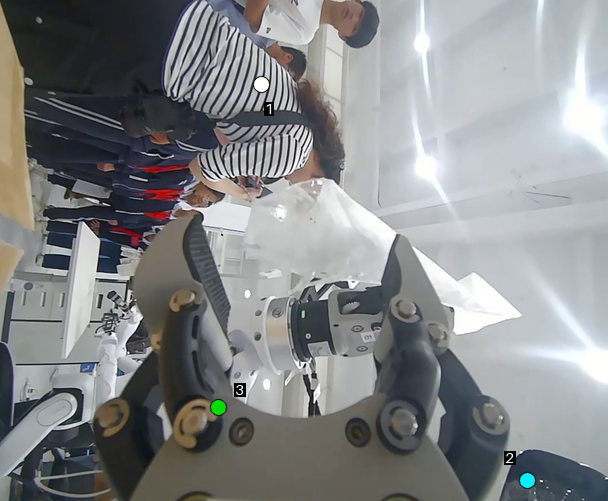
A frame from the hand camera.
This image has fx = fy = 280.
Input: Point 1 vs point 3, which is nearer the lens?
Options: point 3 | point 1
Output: point 3
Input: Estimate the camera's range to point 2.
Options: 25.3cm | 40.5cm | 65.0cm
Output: 40.5cm
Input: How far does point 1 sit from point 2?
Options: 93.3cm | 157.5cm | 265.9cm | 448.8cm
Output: 93.3cm
